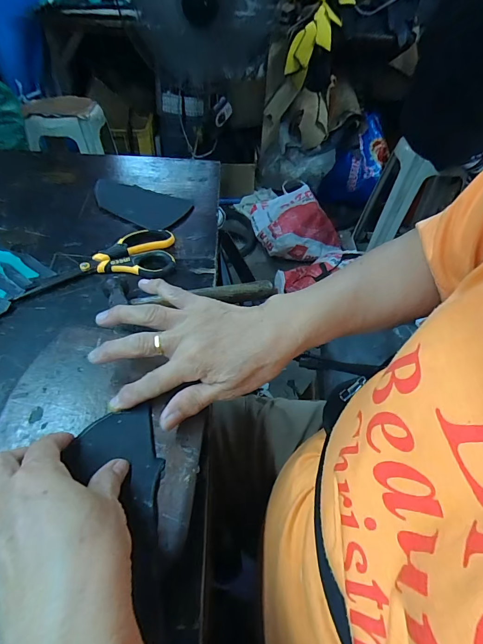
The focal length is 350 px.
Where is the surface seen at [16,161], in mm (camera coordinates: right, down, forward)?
(-399, -286, 613)

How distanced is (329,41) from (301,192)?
2.006 ft

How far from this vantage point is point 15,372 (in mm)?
333

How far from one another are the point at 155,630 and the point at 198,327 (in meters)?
0.197

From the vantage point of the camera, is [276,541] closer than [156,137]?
Yes

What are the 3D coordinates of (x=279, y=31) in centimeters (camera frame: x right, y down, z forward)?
(16.1, -121.9, 145.0)

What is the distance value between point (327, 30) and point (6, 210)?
1.611 metres

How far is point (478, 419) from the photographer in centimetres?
15.8

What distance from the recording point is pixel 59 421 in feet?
0.929

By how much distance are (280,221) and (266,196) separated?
1.530 ft

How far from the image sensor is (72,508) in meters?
0.170

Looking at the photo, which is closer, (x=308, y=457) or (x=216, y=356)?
(x=216, y=356)

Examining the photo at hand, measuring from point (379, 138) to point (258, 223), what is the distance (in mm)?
769

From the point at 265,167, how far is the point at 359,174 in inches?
18.73

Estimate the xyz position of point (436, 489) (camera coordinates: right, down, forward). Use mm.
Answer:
(96, 83, 170)

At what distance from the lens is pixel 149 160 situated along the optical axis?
0.641 m

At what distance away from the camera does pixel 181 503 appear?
246 millimetres

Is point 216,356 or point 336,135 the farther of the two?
point 336,135

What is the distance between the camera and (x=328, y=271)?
134.3 centimetres

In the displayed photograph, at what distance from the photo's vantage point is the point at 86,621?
0.447 ft

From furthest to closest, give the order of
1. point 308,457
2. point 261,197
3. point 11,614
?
point 261,197
point 308,457
point 11,614

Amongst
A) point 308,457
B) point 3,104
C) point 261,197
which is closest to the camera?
point 308,457

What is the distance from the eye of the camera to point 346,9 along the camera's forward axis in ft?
4.851
